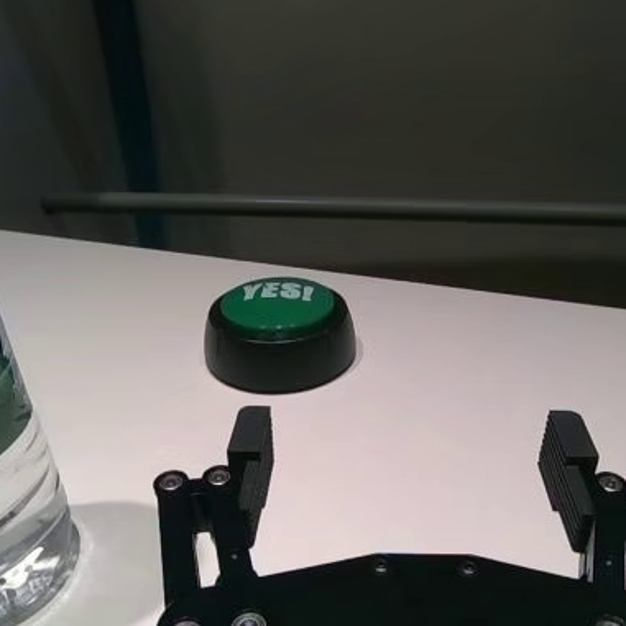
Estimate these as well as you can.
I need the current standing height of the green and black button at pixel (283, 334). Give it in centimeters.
About 4.3 centimetres
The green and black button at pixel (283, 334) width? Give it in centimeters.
About 8.3 centimetres
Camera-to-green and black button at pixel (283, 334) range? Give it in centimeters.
About 34.5 centimetres
